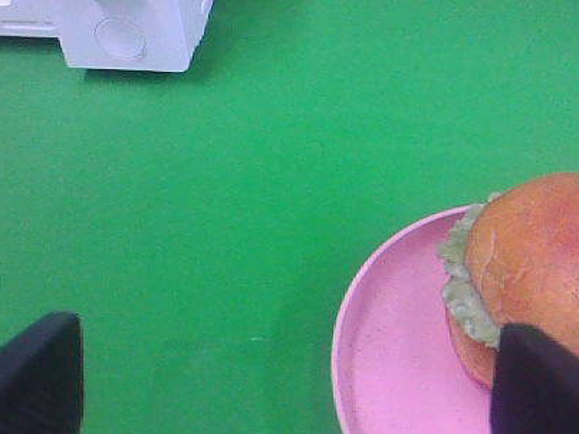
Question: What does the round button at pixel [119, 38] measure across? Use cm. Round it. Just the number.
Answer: 3

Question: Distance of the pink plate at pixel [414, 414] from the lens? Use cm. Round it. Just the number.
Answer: 36

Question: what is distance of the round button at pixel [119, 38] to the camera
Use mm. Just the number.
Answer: 500

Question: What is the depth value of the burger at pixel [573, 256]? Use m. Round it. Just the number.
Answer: 0.30

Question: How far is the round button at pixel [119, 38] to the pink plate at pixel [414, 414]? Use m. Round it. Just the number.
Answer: 0.31

